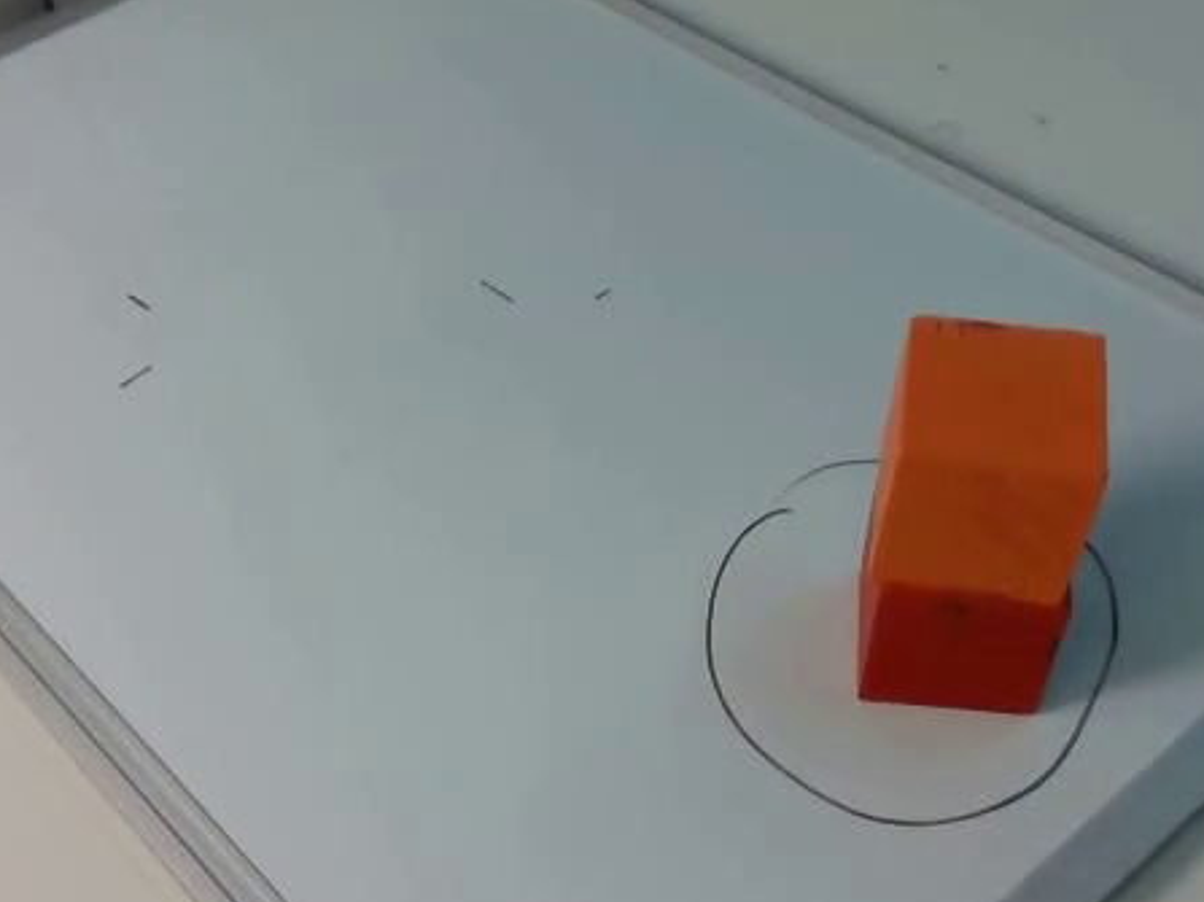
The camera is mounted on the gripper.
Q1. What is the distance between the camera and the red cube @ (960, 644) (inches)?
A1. 17.8 inches.

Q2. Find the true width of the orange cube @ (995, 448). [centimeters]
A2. 5.3 centimeters.

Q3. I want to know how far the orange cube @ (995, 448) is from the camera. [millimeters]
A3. 404 millimeters.

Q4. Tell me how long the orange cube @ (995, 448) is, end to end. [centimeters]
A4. 11.3 centimeters.

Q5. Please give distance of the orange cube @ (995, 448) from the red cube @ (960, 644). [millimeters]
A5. 70 millimeters.

